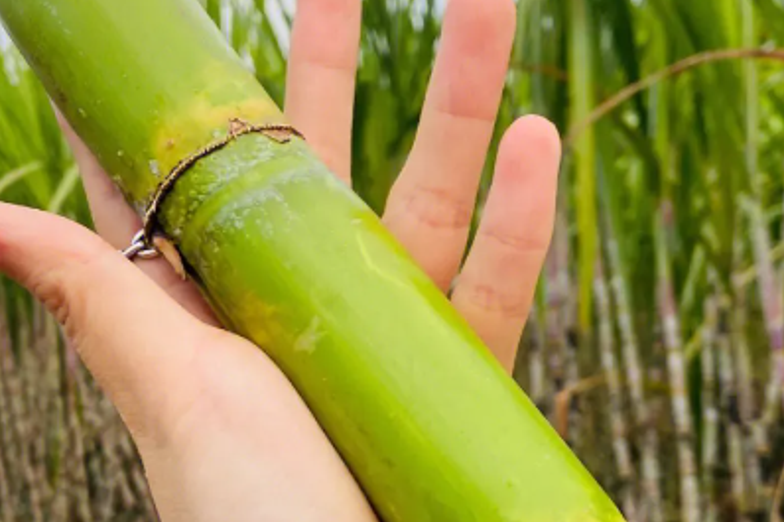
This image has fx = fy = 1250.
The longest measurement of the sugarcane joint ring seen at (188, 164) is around 0.043 metres.
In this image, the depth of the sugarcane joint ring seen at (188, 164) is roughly 0.242 metres.
